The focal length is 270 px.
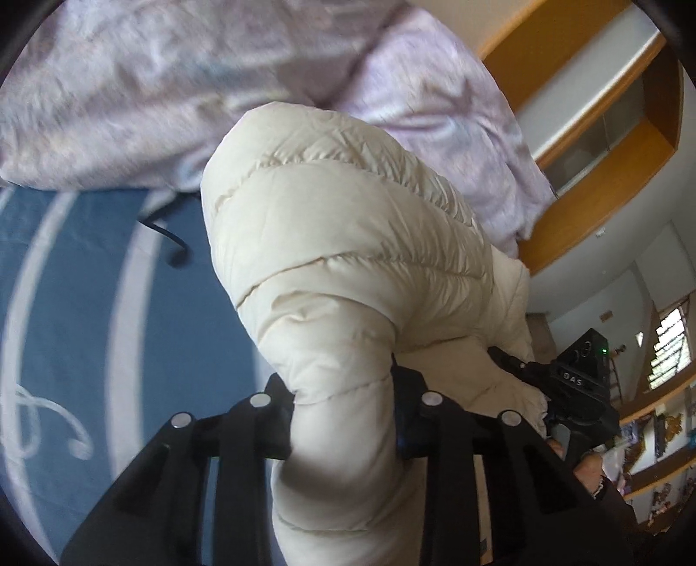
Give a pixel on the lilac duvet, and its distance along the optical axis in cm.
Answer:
[174,86], 16.7 cm

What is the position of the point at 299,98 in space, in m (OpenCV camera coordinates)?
(-0.051, -0.206, 0.244)

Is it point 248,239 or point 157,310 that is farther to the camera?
point 157,310

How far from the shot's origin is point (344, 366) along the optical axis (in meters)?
0.08

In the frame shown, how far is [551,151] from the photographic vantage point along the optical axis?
487mm

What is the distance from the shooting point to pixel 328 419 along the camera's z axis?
2.88 inches

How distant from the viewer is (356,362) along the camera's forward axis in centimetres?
8.1

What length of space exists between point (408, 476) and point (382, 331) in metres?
0.06

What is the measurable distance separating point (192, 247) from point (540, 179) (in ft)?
2.11

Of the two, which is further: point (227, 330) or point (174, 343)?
point (227, 330)

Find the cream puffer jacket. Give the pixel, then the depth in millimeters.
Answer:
(348, 243), 92 millimeters

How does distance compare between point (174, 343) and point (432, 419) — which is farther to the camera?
point (174, 343)

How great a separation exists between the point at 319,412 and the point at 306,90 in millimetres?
310

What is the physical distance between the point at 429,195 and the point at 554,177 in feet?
5.21

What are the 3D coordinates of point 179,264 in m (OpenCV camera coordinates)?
(-0.159, -0.019, 0.222)

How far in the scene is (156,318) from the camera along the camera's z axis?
0.19m

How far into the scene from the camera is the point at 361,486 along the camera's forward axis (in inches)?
2.56

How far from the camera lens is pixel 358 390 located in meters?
0.08

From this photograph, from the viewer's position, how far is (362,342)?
8.5 cm
